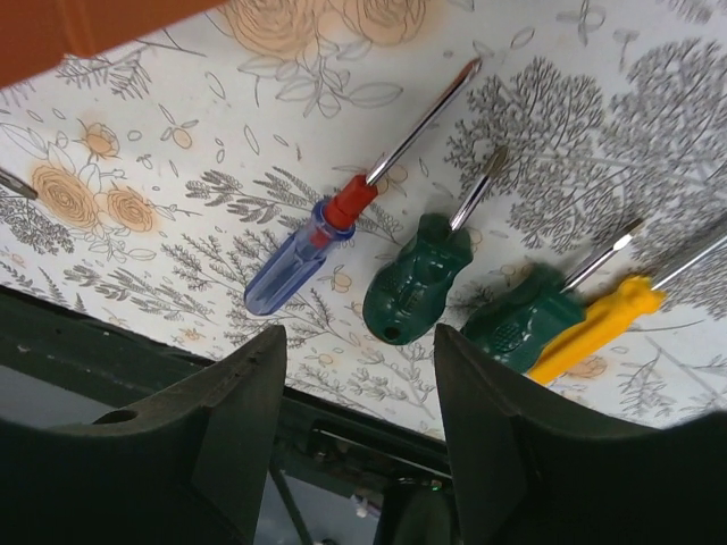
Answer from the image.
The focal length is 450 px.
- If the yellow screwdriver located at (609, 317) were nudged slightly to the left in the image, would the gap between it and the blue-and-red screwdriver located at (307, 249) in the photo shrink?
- Yes.
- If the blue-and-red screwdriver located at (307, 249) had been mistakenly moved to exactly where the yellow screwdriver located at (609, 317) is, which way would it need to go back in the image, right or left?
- Left.
